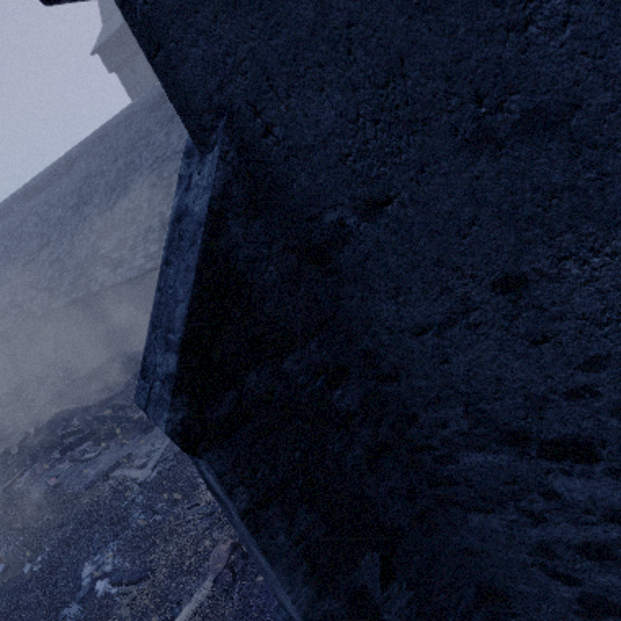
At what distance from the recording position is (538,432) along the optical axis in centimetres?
273

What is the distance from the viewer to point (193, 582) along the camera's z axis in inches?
293

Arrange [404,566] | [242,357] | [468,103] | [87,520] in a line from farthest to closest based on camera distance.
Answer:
1. [87,520]
2. [404,566]
3. [242,357]
4. [468,103]

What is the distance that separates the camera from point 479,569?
3.52 m

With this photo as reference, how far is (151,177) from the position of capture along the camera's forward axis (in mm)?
21334

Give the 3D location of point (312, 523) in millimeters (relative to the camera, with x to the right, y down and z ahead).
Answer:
(12, 1165, 2841)

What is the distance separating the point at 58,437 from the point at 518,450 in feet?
50.3

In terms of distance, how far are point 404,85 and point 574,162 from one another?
730 mm

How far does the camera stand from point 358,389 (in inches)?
118

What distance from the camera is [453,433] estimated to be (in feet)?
9.82

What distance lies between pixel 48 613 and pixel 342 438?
26.3ft

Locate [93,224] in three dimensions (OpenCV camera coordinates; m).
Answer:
(-9.71, -3.84, 23.47)

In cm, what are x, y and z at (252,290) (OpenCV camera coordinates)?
(-29, -10, 261)

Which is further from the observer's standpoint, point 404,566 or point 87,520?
point 87,520

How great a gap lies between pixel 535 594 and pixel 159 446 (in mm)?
10001

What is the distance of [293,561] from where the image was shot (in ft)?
9.15

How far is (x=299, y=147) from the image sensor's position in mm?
2481

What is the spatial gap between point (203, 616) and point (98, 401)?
38.5 ft

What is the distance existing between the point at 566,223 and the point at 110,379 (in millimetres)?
17451

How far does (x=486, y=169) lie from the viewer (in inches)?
85.4

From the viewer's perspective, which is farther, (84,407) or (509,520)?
(84,407)

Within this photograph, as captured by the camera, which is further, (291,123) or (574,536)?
(574,536)

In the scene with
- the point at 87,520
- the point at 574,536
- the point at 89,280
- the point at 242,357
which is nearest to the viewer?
the point at 242,357
